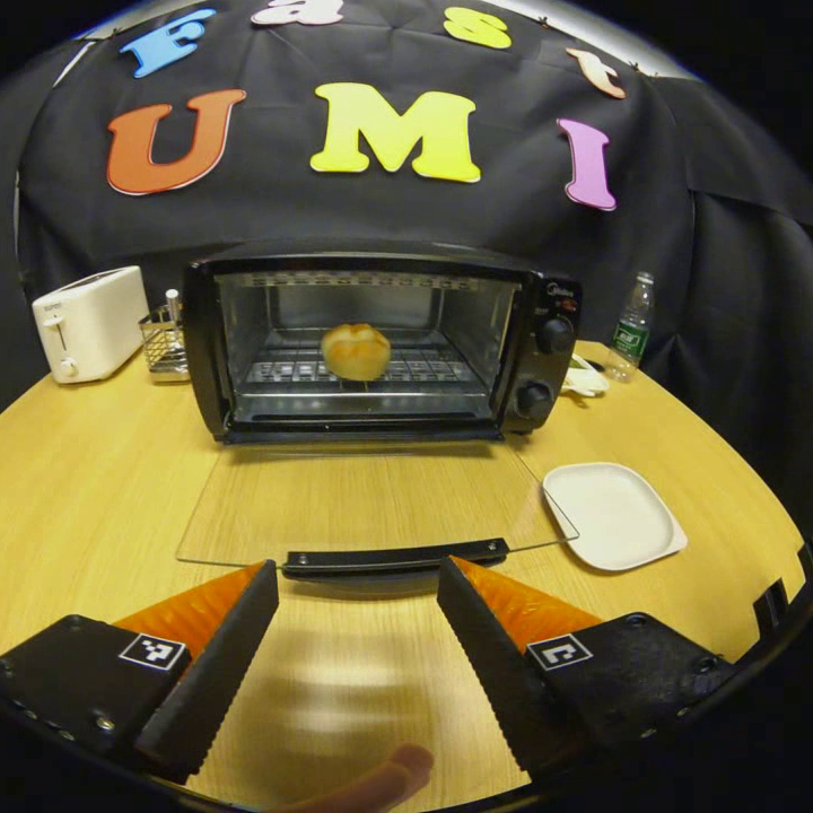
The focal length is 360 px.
- After a horizontal flip (left swapped with right), which half of the image would the white toaster be in, right or left? Format: JSON
- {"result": "right"}
- Which side edge, left or right, would the white toaster leave the frame through if it took the shortest horizontal path out? Format: JSON
- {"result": "left"}
